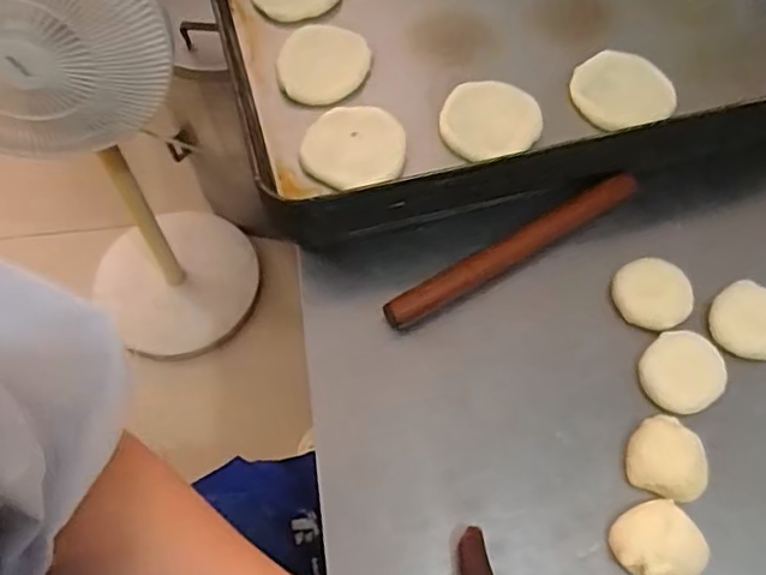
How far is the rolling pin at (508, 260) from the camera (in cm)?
63.9
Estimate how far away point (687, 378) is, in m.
0.568
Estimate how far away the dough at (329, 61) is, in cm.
69.3
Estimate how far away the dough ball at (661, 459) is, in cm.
54.7
